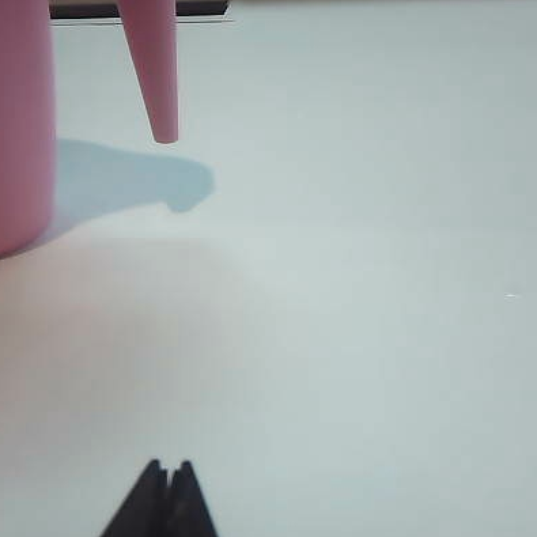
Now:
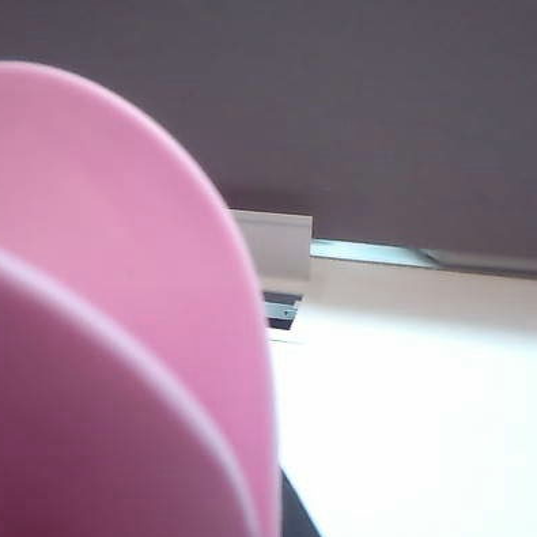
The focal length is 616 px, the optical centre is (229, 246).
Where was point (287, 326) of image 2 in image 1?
[221, 14]
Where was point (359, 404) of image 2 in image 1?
[267, 44]
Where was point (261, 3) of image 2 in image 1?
out of view
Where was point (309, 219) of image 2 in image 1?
out of view
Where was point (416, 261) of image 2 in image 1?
out of view
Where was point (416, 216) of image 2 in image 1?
out of view
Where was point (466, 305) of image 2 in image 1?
out of view
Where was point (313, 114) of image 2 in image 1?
out of view
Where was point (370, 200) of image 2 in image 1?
out of view
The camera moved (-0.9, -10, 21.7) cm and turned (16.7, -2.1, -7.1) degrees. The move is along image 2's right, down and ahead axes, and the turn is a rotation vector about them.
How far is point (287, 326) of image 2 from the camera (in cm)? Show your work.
In image 1: (221, 14)
Lens distortion: small
With the camera's turn undone = (221, 14) rotated by (-16.7, 2.1, 7.1) degrees = (260, 205)
Parallax in y = 205 - 326 = -121 px
Pixels from centre = 205 - 246 = -41 px
Depth = (focal length × move down - pixels from centre × move ahead) / parallax = (616 × (-10) - (-41) × 21.7) / (-121) = (-6160 - (-889.7)) / (-121) = -5270.3 / (-121) = 43.6 cm
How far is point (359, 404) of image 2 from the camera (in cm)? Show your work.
In image 1: (267, 44)
Lens distortion: small
With the camera's turn undone = (267, 44) rotated by (-16.7, 2.1, 7.1) degrees = (300, 237)
Parallax in y = 237 - 404 = -167 px
Pixels from centre = 237 - 246 = -9 px
Depth = (focal length × move down - pixels from centre × move ahead) / parallax = (616 × (-10) - (-9) × 21.7) / (-167) = (-6160 - (-195.3)) / (-167) = -5964.7 / (-167) = 35.7 cm
